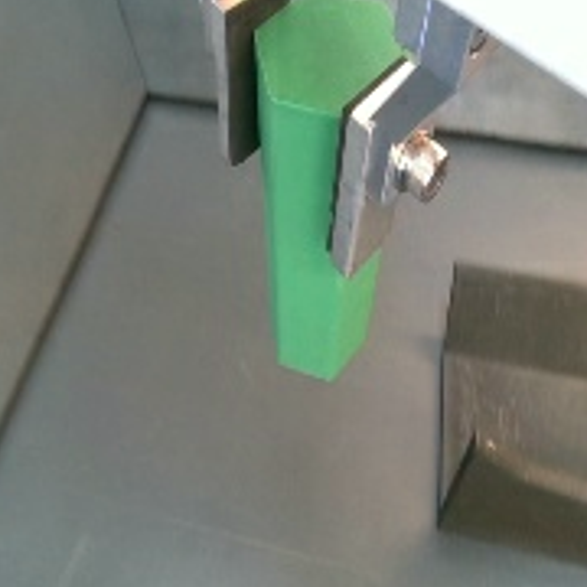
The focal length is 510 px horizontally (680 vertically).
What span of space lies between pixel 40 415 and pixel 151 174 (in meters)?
0.160

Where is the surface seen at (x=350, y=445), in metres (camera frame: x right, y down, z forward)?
(0.031, 0.063, 0.286)

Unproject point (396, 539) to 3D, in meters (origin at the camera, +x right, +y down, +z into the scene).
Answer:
(0.052, 0.094, 0.262)

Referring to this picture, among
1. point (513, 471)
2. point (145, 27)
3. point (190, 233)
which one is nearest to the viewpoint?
point (513, 471)

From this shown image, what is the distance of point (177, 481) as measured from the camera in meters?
0.278

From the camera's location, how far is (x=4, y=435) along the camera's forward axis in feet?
0.960

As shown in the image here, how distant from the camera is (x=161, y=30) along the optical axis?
0.416 meters

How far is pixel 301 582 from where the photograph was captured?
0.254 meters

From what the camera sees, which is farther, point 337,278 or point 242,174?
point 242,174

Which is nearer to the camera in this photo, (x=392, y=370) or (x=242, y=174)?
(x=392, y=370)

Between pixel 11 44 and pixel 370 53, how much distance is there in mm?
307

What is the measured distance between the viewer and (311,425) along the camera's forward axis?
0.957 feet

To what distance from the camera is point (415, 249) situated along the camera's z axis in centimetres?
34.8

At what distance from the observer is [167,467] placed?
28.2 centimetres

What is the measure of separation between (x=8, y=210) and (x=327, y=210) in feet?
0.864

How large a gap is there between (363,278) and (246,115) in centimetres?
5.6

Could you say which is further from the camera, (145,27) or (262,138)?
(145,27)

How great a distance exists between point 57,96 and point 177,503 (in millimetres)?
236

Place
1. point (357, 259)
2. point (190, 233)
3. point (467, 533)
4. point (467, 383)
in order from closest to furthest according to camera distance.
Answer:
point (357, 259) < point (467, 533) < point (467, 383) < point (190, 233)

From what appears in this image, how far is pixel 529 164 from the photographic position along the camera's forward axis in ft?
1.247

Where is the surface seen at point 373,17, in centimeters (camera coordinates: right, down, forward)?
(2.1, -5.6, 13.8)

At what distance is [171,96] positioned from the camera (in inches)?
16.74

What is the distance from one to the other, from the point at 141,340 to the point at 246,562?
0.409 feet
